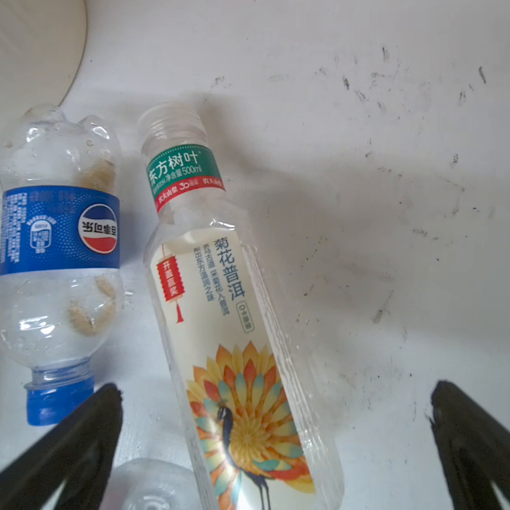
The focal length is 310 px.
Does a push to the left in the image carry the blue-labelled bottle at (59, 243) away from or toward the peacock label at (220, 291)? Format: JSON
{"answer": "away from"}
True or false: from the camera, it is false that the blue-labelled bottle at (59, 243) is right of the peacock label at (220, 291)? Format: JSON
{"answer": "true"}
